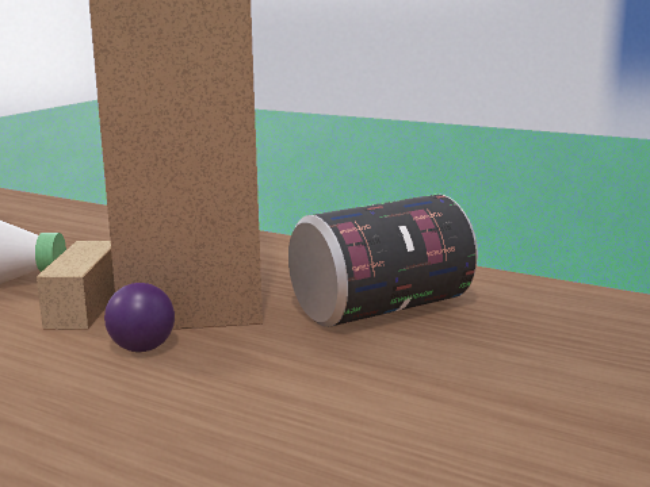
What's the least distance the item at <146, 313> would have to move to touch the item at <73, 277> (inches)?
1.2 inches
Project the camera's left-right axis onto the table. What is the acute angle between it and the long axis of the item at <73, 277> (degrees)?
86 degrees
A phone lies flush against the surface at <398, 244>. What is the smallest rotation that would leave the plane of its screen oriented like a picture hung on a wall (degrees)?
32 degrees
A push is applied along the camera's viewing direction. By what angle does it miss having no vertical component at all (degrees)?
17 degrees
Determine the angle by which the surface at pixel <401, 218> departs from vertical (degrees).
61 degrees
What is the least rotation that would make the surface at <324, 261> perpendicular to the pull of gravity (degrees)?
90 degrees
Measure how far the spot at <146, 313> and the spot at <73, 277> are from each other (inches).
2.9 inches
